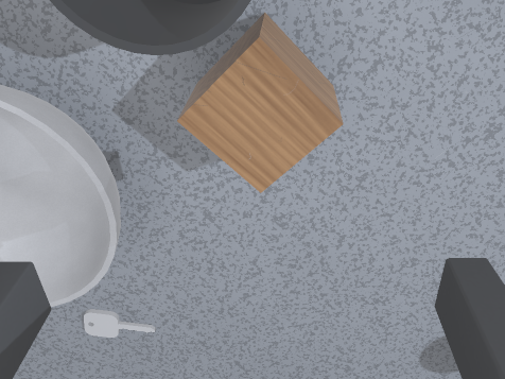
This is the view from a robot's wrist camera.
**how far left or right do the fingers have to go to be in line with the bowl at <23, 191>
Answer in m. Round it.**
left by 0.14

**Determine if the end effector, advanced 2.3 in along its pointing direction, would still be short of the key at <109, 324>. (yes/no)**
yes

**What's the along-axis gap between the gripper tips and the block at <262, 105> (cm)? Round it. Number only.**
9

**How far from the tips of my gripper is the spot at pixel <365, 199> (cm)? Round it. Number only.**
17

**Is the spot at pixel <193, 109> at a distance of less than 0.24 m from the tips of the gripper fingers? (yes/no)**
yes

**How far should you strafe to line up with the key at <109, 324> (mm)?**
left by 110

